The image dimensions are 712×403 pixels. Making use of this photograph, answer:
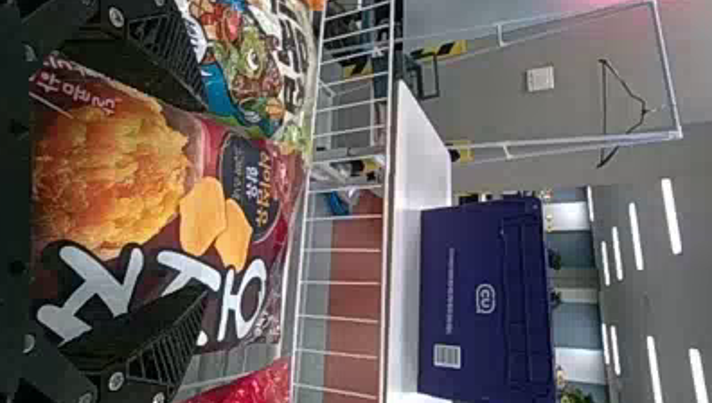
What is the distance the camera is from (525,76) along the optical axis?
2.014 metres

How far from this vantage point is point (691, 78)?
5.483 ft

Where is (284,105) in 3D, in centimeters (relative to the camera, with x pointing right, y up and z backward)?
(-5.4, 7.4, -29.8)

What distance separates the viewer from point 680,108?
5.459 feet

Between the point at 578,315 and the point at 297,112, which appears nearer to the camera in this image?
the point at 297,112

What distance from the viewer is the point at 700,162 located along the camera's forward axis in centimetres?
184.2

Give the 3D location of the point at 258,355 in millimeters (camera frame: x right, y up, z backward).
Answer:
(-72, -113, -289)

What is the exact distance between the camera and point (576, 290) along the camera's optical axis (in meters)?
8.993

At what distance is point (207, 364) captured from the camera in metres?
0.250

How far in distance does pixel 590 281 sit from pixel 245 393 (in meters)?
10.339

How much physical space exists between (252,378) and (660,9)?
7.797 feet

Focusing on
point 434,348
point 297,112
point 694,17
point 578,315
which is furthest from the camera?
point 578,315

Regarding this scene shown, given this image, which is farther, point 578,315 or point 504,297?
point 578,315

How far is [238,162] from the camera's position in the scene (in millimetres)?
236

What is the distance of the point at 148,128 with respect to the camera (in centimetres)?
17.3

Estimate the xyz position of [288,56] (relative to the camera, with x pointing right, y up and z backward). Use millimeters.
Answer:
(-52, 112, -301)

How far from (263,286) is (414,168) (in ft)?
2.977

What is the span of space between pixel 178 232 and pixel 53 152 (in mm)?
64

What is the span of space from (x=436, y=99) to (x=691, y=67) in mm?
1149

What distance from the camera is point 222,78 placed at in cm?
24.1

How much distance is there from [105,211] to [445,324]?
98.3 centimetres

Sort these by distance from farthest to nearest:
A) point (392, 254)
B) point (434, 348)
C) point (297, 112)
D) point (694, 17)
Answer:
point (694, 17), point (434, 348), point (392, 254), point (297, 112)
